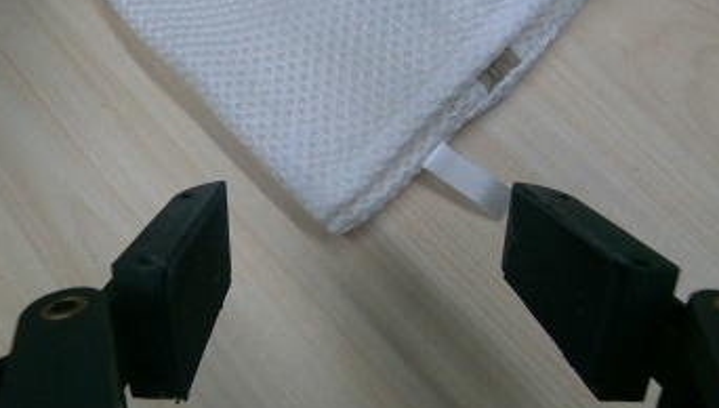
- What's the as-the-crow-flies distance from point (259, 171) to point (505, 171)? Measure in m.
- ~0.084 m.
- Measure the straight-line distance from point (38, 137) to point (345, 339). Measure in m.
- ~0.139 m.
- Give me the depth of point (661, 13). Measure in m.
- ~0.161 m.
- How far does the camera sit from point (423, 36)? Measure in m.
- ~0.164 m.
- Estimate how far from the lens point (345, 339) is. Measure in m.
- ~0.150 m.
